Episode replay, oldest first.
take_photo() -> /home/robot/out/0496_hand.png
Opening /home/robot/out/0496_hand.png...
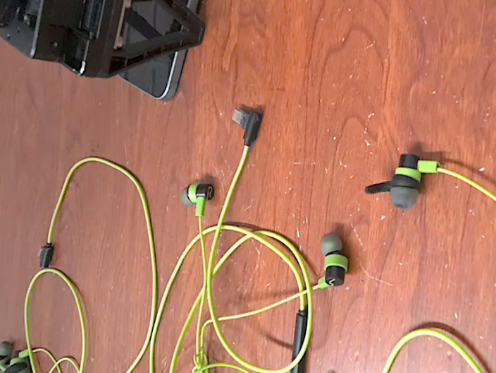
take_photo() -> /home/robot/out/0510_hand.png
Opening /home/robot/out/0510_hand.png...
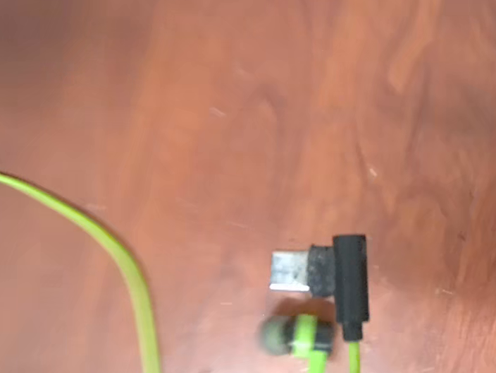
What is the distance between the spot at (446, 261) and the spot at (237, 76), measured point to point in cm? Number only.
9.0

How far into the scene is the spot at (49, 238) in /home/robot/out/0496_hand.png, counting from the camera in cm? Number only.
45.8

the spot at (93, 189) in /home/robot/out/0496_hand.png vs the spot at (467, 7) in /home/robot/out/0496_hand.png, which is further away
spot at (93, 189) in /home/robot/out/0496_hand.png

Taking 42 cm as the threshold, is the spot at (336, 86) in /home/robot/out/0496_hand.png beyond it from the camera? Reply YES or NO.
NO.

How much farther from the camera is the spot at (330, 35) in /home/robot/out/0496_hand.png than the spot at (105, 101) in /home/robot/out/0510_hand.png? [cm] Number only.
6.4

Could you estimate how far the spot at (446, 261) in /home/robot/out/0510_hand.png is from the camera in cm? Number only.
14.0

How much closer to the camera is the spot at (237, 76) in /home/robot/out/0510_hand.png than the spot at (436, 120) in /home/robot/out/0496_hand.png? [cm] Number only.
3.9

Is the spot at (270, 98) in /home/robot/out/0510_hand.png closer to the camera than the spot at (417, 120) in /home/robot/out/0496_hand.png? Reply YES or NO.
YES.

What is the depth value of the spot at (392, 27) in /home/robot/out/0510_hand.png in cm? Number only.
14.7

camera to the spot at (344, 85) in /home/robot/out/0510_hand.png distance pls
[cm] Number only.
15.3

